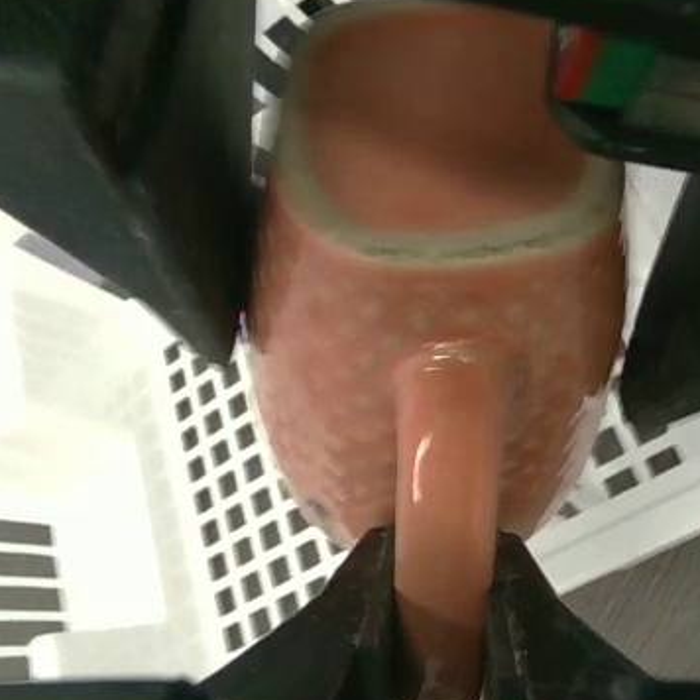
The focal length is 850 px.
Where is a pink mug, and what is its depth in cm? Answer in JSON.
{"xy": [435, 317], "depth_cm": 10.0}
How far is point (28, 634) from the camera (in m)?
0.46
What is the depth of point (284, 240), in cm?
10.0
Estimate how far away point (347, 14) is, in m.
0.10
